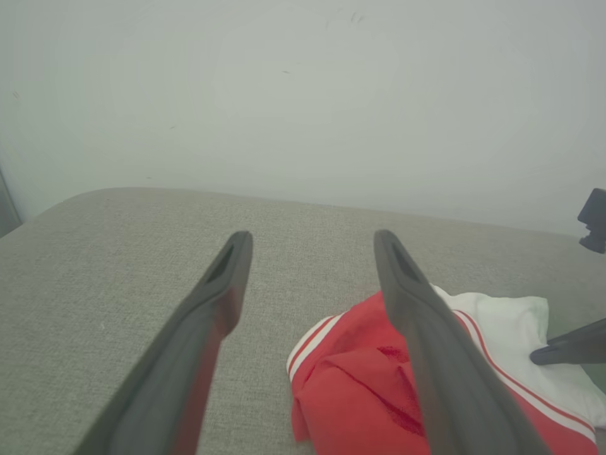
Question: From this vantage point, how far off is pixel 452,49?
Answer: Estimated at 47 cm.

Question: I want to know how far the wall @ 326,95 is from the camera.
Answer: I'd say 52 cm.

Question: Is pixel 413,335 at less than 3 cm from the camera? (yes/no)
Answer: no

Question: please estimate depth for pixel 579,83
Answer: Around 47 cm.

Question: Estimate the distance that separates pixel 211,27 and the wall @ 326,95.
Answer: roughly 21 cm

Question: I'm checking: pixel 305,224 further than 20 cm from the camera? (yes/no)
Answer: yes

